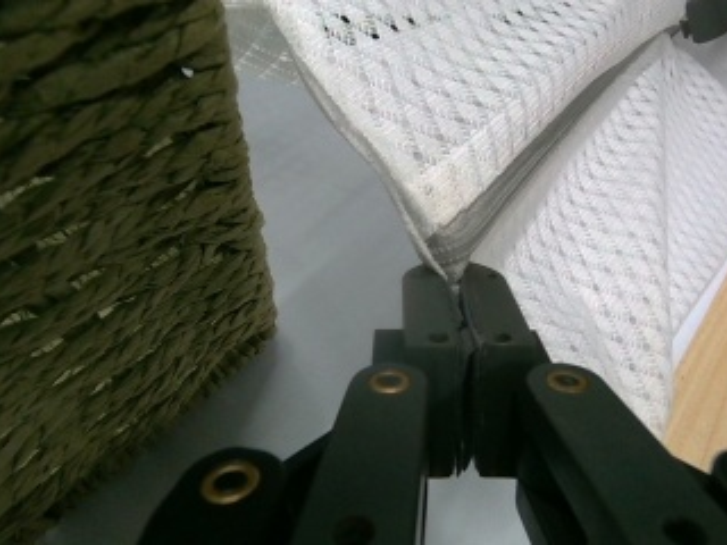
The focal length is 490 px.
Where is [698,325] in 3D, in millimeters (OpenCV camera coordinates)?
(122, 19, 169)

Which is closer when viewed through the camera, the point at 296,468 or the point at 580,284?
the point at 296,468

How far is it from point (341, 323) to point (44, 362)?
3.27 inches

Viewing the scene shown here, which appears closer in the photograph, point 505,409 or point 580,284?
point 505,409

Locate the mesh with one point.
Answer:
(512,126)

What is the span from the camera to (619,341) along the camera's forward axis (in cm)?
14.9

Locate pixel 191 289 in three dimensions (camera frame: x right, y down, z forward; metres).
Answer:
(-0.032, 0.003, 0.095)

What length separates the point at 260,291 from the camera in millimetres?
113

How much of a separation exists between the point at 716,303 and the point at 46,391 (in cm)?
22.3

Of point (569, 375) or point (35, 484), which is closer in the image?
point (569, 375)

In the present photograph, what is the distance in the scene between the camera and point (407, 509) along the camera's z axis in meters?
0.050

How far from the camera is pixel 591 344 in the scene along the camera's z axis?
143 mm

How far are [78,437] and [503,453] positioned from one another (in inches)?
3.14

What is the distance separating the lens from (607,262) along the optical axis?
0.535 ft

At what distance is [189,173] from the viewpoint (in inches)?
2.86

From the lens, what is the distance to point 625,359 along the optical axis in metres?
0.145

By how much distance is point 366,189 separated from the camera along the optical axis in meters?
0.177

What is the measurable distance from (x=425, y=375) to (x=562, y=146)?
5.49 inches
